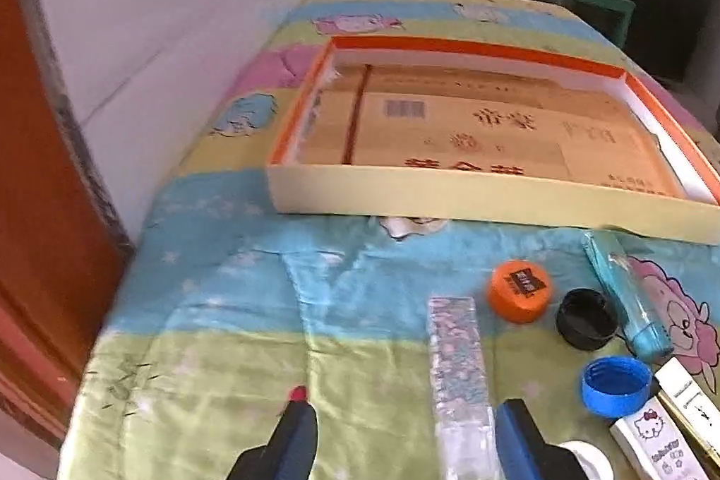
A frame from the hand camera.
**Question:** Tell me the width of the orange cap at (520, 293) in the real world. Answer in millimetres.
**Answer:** Around 29 millimetres, I'd say.

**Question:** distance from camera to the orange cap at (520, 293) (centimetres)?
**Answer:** 19.5 centimetres, roughly.

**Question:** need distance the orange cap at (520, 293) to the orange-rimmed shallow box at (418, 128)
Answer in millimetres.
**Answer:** Estimated: 157 millimetres.

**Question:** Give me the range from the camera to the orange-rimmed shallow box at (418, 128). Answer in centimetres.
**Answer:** That's 29.0 centimetres.

